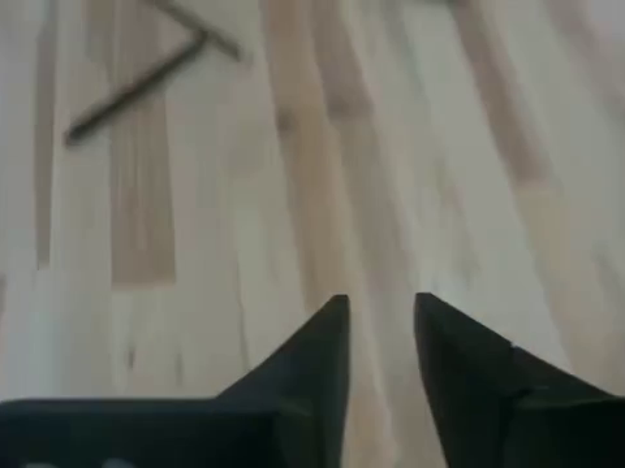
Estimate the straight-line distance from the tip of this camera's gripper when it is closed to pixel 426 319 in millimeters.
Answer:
18

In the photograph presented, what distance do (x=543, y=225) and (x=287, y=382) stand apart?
314 millimetres

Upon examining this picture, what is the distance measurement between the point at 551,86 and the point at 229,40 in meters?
0.29

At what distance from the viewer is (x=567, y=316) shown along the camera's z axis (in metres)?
0.29

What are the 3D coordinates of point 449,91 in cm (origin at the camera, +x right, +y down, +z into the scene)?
(12.0, -12.4, 36.0)

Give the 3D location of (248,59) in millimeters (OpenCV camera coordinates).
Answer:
(-56, -154, 377)

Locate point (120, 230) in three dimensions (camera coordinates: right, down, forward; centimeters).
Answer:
(-14.3, -0.2, 32.5)

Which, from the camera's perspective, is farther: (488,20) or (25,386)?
(488,20)

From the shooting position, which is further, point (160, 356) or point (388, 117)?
point (388, 117)

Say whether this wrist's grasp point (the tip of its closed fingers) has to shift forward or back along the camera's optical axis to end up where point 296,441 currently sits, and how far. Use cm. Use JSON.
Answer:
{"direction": "back", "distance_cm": 6.6}

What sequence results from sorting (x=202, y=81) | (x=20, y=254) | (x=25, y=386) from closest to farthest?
(x=25, y=386), (x=20, y=254), (x=202, y=81)

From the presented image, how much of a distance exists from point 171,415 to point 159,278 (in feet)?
0.96

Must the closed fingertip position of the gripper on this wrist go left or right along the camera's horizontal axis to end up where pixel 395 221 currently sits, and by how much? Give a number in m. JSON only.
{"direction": "right", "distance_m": 0.045}

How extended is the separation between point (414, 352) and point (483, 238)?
4.04 inches

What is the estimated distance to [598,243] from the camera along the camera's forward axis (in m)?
0.31

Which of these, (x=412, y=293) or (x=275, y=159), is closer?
(x=412, y=293)

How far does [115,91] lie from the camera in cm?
36.9

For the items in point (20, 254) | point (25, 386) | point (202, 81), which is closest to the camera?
point (25, 386)

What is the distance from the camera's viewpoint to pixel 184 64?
377 millimetres

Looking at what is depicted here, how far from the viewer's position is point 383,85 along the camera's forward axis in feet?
1.20

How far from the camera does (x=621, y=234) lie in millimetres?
311

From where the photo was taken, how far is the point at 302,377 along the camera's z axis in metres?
0.06

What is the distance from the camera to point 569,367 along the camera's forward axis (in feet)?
0.92

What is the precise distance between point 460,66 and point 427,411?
0.948ft

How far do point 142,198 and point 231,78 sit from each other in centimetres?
12.8

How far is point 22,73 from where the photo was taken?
0.38 meters

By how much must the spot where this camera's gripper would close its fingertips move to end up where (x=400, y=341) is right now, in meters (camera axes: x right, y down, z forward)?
(0.043, 0.056, 0.182)
